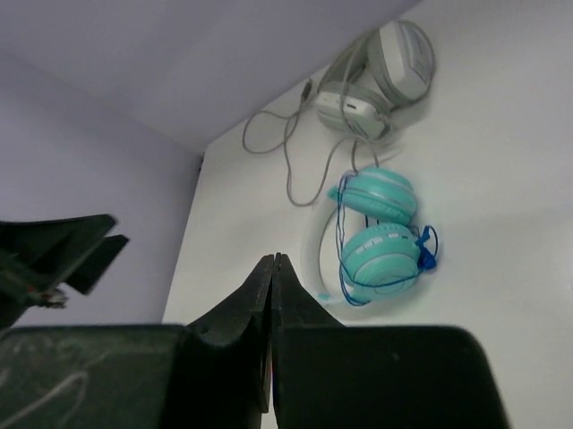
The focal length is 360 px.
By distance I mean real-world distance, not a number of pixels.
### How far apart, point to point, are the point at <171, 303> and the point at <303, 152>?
454 mm.

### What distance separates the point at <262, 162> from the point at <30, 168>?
508 mm.

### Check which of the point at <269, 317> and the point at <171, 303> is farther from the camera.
The point at <171, 303>.

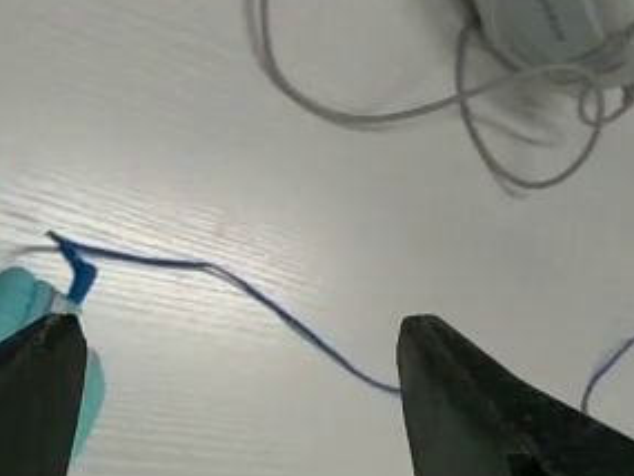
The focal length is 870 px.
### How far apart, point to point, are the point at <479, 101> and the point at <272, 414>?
228 mm.

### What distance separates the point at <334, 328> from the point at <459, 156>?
134 mm.

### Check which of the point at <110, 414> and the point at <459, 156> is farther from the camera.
The point at <459, 156>.

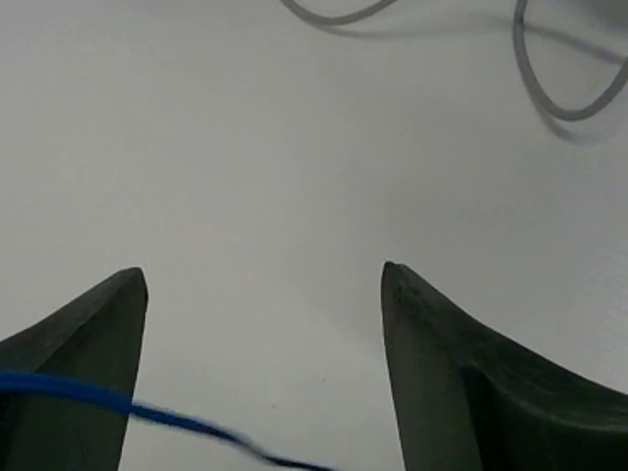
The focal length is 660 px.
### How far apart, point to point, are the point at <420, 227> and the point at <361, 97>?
69 mm.

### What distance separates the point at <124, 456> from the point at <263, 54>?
200 mm.

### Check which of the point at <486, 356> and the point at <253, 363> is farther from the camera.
The point at <253, 363>.

